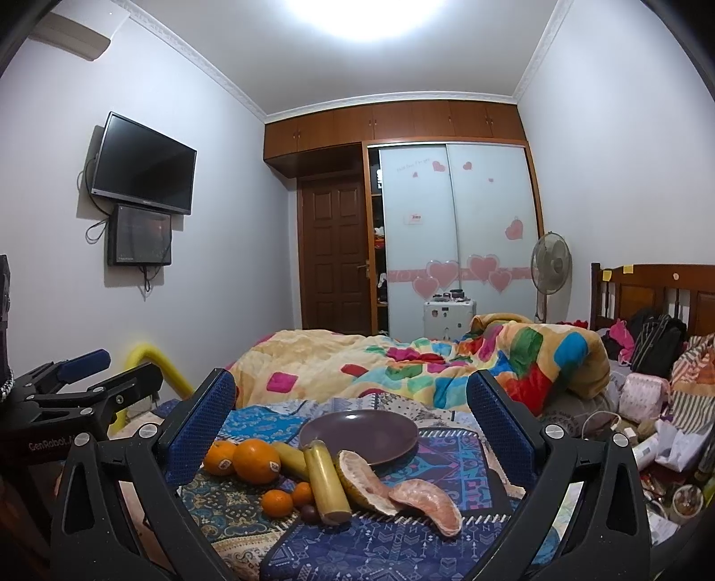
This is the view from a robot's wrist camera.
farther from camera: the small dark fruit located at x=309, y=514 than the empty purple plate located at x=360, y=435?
no
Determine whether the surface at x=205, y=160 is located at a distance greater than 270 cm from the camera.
no
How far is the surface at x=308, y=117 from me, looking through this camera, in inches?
91.0 in or so.
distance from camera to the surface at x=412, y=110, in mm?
2085 mm or so.
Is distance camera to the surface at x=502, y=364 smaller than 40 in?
yes
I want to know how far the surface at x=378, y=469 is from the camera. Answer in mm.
Close to 339 mm.
